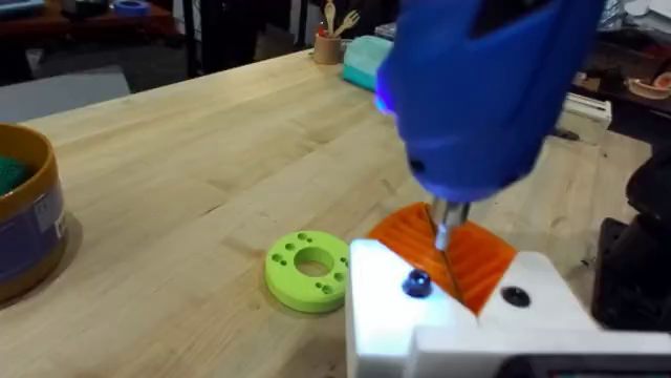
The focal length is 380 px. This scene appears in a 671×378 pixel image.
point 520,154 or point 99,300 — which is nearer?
point 520,154

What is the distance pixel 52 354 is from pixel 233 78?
53.9cm

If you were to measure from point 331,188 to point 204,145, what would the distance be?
0.18 meters

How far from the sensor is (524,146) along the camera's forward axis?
0.09m

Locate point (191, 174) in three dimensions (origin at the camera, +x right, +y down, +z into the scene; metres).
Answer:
(-0.167, -0.021, 0.451)

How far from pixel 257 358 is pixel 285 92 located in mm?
499

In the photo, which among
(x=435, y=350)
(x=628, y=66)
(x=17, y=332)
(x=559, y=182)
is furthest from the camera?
(x=628, y=66)

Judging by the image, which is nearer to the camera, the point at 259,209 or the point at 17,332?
the point at 17,332

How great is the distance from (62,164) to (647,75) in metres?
1.33

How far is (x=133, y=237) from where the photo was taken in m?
0.36

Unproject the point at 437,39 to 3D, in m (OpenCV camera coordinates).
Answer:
(0.022, -0.032, 0.081)

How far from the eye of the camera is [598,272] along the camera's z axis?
0.41 metres

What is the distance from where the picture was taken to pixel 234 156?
494 millimetres

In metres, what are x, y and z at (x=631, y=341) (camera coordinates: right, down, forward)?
(0.056, 0.028, 0.071)

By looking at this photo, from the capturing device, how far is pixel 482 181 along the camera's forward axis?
0.10 meters

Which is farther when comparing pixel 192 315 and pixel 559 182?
pixel 559 182

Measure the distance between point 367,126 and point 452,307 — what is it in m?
0.55

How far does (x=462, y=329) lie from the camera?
74mm

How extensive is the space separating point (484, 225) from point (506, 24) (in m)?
0.42

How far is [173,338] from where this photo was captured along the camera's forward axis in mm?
293

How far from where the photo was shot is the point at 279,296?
0.33 metres

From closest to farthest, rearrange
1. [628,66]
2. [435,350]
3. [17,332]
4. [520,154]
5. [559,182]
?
[435,350], [520,154], [17,332], [559,182], [628,66]

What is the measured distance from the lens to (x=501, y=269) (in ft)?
0.35
